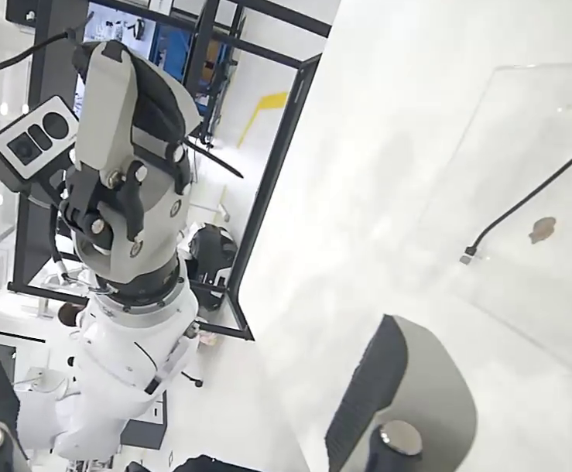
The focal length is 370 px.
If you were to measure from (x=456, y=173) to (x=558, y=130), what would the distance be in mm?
63

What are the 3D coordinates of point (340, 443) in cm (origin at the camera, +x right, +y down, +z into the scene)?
(1.3, 4.8, 8.3)

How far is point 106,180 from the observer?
0.163m

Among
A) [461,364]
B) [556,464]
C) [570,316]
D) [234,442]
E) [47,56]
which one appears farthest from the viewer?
[234,442]

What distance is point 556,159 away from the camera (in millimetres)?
221

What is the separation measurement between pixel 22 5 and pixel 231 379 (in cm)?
389.3

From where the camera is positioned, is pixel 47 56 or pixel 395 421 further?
pixel 47 56

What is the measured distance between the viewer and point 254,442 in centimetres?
159.0

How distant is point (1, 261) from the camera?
153.80 inches

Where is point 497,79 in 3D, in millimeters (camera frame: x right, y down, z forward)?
(130, -95, 275)

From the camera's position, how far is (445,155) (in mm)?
295

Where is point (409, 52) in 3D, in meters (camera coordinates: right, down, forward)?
(0.105, -0.155, 0.372)

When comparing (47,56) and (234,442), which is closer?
(47,56)

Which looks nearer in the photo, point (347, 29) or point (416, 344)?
point (416, 344)

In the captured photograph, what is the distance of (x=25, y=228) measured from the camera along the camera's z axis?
822mm

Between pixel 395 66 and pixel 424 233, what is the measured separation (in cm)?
18.1

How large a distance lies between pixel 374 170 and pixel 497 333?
19.0 centimetres

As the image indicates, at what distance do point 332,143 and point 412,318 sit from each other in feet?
0.806

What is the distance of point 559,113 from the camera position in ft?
0.750

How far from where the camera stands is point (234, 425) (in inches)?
71.98

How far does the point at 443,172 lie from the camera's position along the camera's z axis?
0.958 feet

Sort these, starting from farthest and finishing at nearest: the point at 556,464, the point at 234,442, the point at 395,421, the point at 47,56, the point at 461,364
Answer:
the point at 234,442 > the point at 47,56 > the point at 461,364 > the point at 556,464 > the point at 395,421

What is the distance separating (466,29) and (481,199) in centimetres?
14.0
